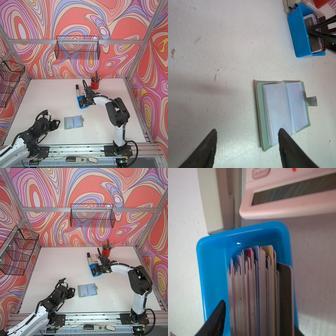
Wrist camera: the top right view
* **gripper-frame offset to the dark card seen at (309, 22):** Right by 17.1 centimeters; up by 9.8 centimeters; forward by 23.8 centimeters.
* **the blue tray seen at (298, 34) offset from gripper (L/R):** Right by 13.6 centimeters.
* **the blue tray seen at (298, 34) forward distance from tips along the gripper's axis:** 21.4 centimeters.
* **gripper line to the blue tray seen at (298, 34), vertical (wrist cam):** Up by 7.2 centimeters.
